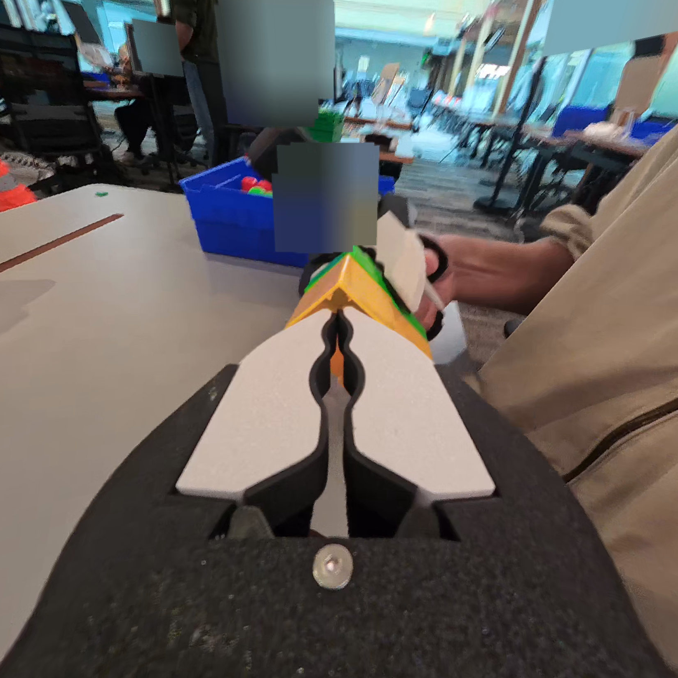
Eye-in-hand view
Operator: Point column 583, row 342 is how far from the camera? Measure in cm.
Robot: 27.5 centimetres
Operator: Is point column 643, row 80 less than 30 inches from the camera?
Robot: no
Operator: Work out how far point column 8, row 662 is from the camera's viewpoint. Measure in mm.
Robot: 44 millimetres
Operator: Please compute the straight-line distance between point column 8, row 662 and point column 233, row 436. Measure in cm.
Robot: 4.2 centimetres
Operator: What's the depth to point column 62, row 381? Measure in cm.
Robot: 28.8 centimetres
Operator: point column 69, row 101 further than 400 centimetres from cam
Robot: no
